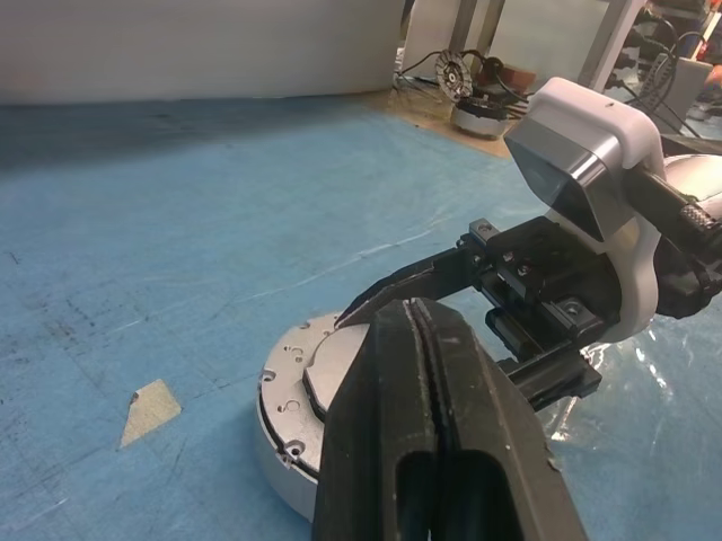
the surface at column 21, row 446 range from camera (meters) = 0.178
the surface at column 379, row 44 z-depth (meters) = 0.760
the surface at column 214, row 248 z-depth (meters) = 0.317
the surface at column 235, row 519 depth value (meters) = 0.168
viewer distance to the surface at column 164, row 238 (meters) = 0.317
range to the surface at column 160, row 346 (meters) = 0.233
